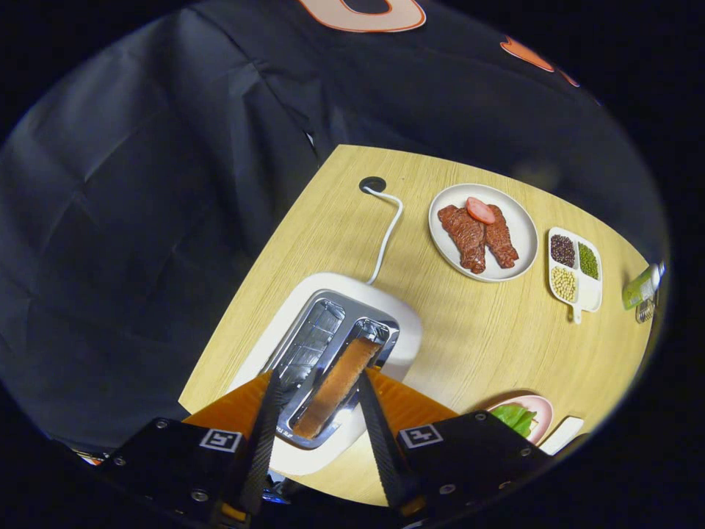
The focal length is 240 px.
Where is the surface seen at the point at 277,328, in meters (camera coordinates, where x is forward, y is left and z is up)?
(0.205, 0.067, -0.067)

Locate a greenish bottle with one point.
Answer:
(643,286)

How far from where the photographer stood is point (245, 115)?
1.961ft

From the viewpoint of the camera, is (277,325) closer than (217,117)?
Yes

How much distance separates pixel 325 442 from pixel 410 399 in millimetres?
109

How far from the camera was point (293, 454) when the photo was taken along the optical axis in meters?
0.14

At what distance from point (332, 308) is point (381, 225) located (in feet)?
0.93

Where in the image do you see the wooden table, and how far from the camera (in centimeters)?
(479, 330), 31.8 centimeters

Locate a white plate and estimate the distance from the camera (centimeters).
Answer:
(520, 227), 37.3 centimeters

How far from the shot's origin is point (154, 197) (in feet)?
1.62

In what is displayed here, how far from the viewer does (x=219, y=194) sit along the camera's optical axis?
745 mm

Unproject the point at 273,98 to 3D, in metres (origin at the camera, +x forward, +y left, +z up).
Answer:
(0.604, 0.239, 0.668)

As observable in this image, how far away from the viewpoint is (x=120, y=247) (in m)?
0.43

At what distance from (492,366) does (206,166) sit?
3.145ft

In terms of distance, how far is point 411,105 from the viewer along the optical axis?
52.1 centimetres

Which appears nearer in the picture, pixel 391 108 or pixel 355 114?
pixel 391 108

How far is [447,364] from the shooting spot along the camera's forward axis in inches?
11.97

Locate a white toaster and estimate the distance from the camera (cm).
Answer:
[407,330], 18.0 cm

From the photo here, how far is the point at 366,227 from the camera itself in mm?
451

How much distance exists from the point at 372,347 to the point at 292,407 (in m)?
0.10

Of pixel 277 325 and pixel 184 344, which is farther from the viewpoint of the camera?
pixel 184 344

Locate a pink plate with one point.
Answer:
(542, 408)
